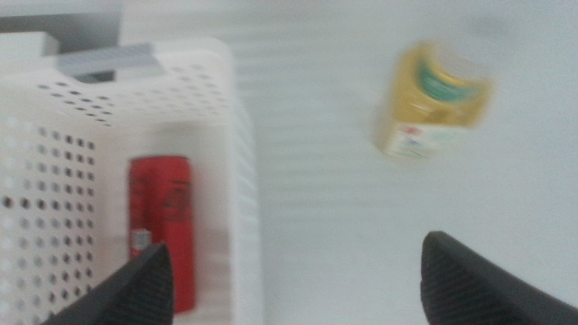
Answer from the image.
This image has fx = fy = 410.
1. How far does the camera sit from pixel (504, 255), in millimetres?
361
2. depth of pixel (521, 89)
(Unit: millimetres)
383
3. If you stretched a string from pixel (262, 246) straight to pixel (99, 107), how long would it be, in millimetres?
192
